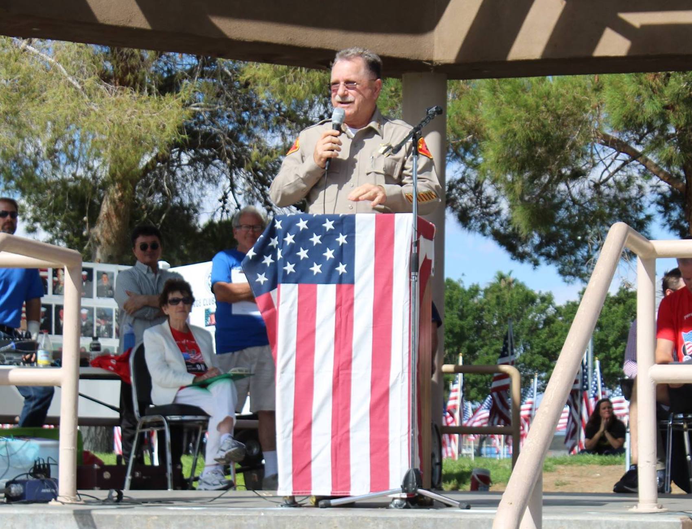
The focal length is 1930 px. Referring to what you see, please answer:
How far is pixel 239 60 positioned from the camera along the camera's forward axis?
485 inches

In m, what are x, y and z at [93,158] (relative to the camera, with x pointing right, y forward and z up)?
(-3.22, 24.61, 1.36)

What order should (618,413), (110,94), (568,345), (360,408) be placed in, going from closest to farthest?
(568,345) → (360,408) → (110,94) → (618,413)

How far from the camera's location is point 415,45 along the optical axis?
11992 mm

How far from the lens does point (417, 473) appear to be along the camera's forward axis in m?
7.15

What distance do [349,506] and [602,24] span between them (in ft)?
17.2

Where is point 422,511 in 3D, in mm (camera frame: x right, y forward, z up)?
(256, 6469, -827)

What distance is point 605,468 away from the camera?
2243 cm

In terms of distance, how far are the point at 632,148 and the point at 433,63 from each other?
11.4 meters

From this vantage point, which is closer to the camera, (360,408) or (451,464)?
(360,408)

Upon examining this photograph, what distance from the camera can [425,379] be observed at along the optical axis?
7.75 metres

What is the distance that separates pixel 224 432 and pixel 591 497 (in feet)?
9.58

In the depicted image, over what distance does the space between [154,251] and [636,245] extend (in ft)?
22.0

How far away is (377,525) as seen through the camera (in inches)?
242

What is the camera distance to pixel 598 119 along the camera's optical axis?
2325 cm

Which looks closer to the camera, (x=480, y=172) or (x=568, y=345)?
(x=568, y=345)

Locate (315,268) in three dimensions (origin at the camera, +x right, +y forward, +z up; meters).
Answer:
(-0.12, 7.53, -0.02)

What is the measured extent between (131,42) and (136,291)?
2097mm

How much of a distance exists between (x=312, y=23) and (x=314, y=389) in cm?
469

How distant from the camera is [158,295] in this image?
43.0 feet

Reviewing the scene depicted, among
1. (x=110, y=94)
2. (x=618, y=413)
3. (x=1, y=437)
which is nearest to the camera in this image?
(x=1, y=437)

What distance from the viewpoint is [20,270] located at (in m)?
11.5

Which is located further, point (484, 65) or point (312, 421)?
point (484, 65)
